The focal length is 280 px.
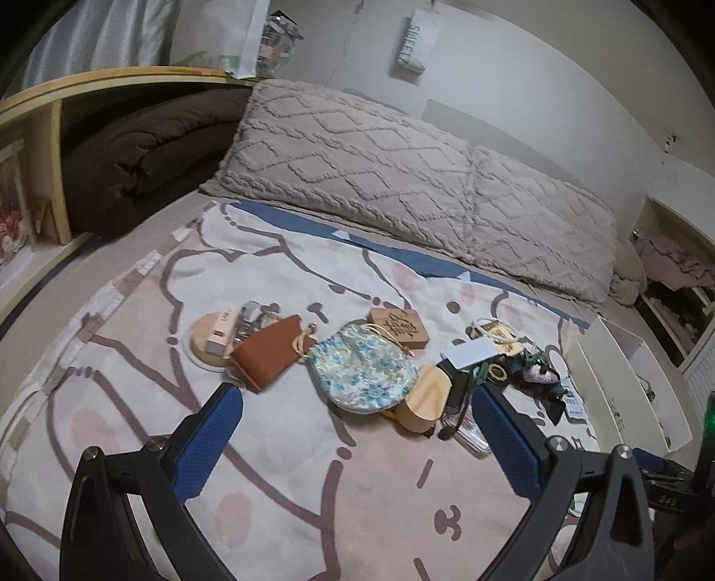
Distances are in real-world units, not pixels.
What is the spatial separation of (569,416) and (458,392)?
0.687 feet

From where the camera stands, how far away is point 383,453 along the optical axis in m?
0.228

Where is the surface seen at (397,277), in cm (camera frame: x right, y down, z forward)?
(7.3, -5.0, 46.1)

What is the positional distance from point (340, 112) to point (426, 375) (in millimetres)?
633

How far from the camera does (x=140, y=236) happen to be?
1.157ft

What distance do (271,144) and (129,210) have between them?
1.165 ft

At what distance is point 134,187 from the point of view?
0.314 m

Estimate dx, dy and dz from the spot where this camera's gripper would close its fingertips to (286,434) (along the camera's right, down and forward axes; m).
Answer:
(-0.059, 0.076, 0.085)

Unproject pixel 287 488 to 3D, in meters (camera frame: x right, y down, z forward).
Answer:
(-0.054, 0.144, 0.179)

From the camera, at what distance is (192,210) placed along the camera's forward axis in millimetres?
457

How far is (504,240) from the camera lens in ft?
2.176

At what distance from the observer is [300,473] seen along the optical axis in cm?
19.3

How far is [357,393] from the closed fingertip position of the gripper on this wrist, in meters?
0.127

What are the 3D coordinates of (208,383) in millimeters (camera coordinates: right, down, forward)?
(-135, 71, 222)

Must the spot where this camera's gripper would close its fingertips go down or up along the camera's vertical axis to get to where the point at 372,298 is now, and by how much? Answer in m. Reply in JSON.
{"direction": "up", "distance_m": 0.046}

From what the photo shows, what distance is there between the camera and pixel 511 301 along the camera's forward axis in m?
0.450

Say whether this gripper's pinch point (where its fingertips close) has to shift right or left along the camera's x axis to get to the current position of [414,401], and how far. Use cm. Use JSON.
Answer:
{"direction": "right", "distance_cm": 5.8}

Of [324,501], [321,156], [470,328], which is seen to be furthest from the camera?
[321,156]

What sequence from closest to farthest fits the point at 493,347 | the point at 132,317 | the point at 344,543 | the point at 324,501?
1. the point at 344,543
2. the point at 324,501
3. the point at 132,317
4. the point at 493,347

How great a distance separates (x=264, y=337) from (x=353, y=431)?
0.125 meters

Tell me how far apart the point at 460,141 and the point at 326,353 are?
729mm

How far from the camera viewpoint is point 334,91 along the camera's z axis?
1.894ft

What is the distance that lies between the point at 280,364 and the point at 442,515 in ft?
0.692

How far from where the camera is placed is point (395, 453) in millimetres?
231

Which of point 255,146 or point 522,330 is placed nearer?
point 522,330

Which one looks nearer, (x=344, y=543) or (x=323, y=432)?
(x=344, y=543)

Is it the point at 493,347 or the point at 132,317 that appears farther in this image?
the point at 493,347
